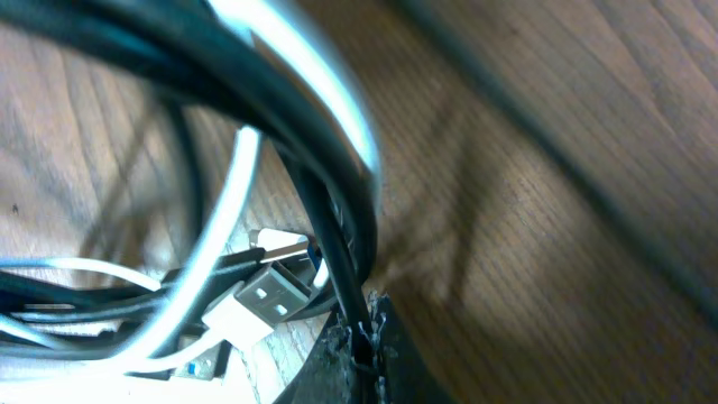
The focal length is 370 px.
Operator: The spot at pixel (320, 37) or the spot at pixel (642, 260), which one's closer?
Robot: The spot at pixel (642, 260).
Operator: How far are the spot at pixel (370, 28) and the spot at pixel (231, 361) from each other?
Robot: 12.7 centimeters.
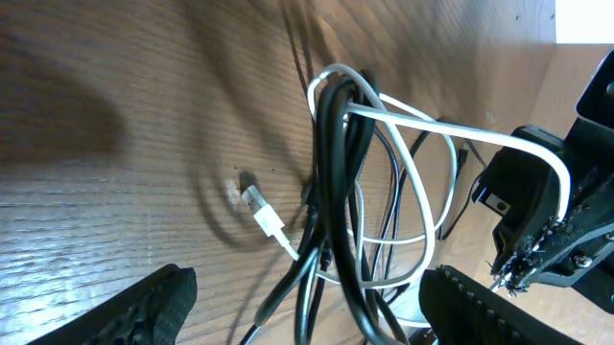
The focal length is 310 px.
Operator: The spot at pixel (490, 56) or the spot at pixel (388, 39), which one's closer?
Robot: The spot at pixel (388, 39).
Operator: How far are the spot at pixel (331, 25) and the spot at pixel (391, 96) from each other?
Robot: 9.6 centimeters.
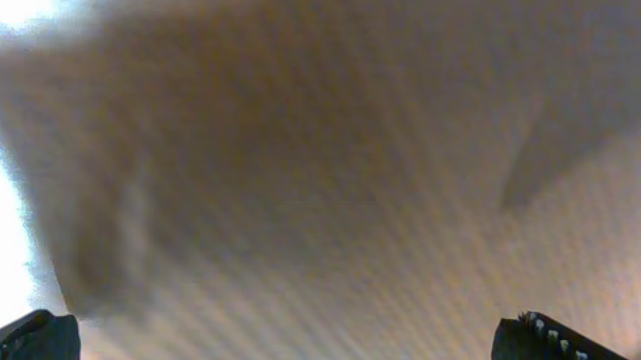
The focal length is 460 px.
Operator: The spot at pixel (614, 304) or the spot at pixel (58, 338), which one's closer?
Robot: The spot at pixel (58, 338).
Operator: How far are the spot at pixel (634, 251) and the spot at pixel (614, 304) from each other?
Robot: 2.3 centimeters.
